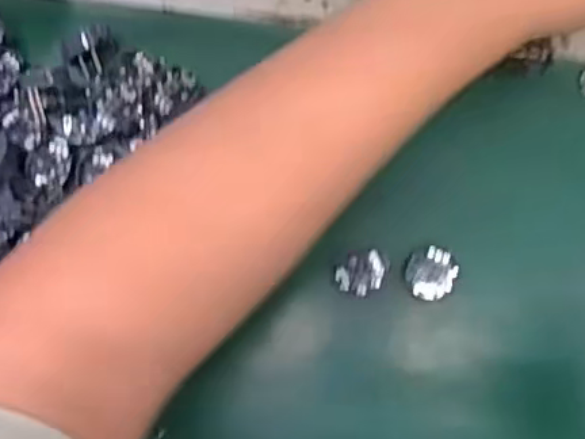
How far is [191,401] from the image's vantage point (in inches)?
19.44

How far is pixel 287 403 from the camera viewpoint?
1.727 feet

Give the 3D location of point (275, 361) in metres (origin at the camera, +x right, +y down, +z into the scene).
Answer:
(-0.012, 0.098, 0.530)

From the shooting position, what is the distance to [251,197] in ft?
0.972

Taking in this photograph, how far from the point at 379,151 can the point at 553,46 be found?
0.165 m

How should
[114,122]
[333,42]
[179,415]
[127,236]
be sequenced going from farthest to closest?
[179,415] → [114,122] → [333,42] → [127,236]

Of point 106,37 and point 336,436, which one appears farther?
point 336,436

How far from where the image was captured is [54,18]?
1.446ft

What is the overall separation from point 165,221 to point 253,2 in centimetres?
20.1

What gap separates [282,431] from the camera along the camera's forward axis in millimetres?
518

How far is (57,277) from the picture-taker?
0.867 ft

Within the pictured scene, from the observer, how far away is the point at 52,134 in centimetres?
42.4

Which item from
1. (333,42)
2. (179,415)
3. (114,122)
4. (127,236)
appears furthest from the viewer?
(179,415)

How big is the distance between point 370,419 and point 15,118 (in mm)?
309

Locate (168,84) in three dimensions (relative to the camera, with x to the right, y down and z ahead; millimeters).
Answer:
(-69, -75, 423)

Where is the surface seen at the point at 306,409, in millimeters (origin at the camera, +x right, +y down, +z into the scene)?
(10, 131, 530)

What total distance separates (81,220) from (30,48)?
20.3cm

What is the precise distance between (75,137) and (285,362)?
215 millimetres

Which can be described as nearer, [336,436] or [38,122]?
[38,122]

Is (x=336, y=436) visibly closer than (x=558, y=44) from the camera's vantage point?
No

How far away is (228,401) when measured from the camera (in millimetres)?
508

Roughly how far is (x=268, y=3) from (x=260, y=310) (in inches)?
8.23

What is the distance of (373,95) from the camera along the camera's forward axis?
1.015 feet
